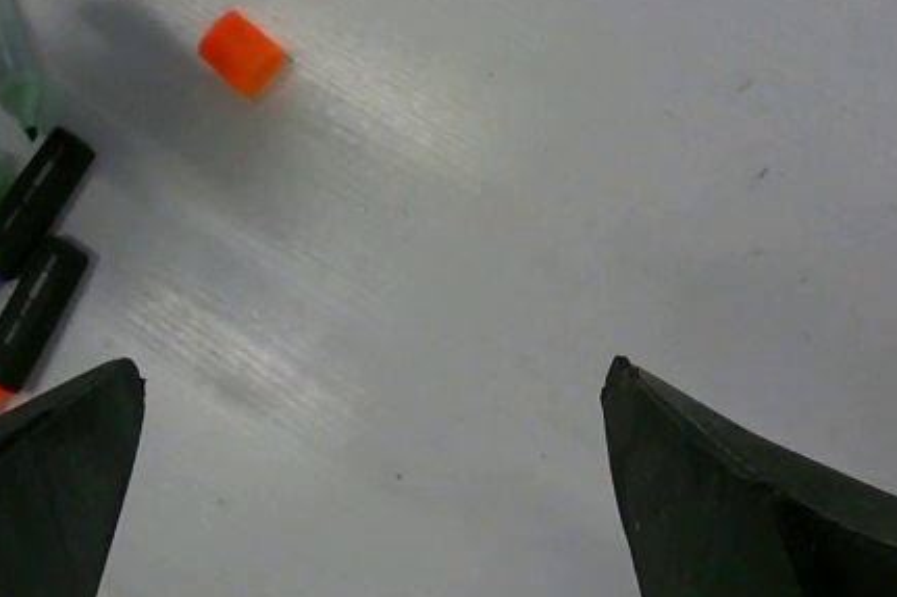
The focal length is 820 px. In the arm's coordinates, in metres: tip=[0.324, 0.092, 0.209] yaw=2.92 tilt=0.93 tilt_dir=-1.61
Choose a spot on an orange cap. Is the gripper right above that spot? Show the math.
Orange cap: at (240, 50)
Spot straight below the gripper: (500, 341)
Gap right in the image: about -0.111 m
Gap up in the image: about 0.126 m
Image right, in the arm's axes = (cos(yaw), sin(yaw)) = (cos(2.92), sin(2.92)) = (-0.976, 0.220)
Image up, in the arm's axes = (-sin(yaw), cos(yaw)) = (-0.220, -0.976)
Move = gap right * image right + gap up * image up = -0.111 * (-0.976, 0.220) + 0.126 * (-0.220, -0.976) = (0.081, -0.147) m
Target = tip + move = (0.324, 0.092) + (0.081, -0.147) = (0.405, -0.055) m
Length of the move = sqrt(0.081^2 + (-0.147)^2) = 0.168 m
Lined up (within 0.02 m)? 0.168 >= 0.02, so no
